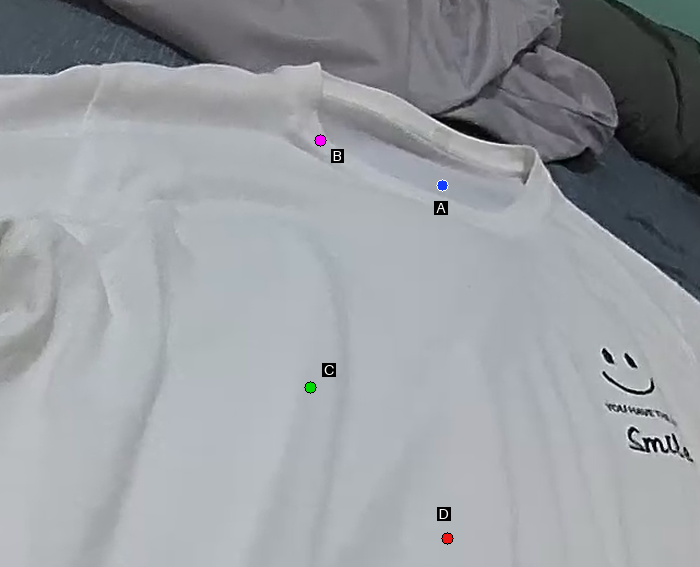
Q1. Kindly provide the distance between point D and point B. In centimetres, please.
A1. Around 24.0 cm.

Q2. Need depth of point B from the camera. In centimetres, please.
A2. Around 37.5 cm.

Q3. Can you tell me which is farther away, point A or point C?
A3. Point A.

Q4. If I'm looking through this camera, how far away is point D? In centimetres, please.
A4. Around 20.1 cm.

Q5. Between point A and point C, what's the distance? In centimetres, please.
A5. Around 21.3 cm.

